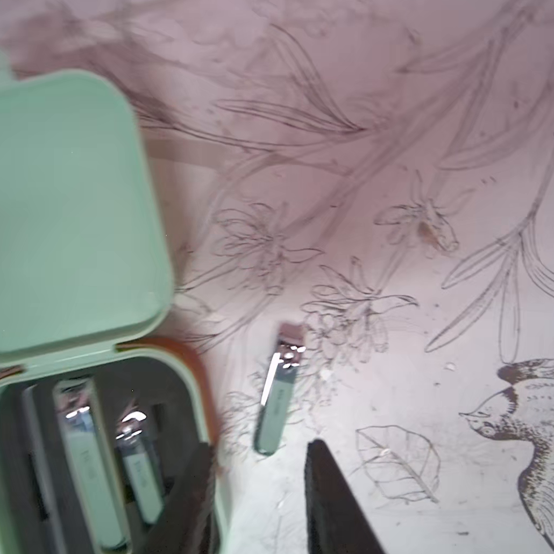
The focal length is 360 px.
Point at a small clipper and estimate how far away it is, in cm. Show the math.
Position in the image: (285, 361)
Opposite edges: (261, 453), (295, 325)
Size in pixels = √((295 - 261)² + (453 - 325)²) = 132 px
Actual size ≈ 6.0 cm
Distance = focal length · actual size / size in pixels = 360 · 6.0 / 132 = 16.4 cm
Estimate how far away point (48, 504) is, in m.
0.17
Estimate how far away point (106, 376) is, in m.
0.17
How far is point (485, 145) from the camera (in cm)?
16.9
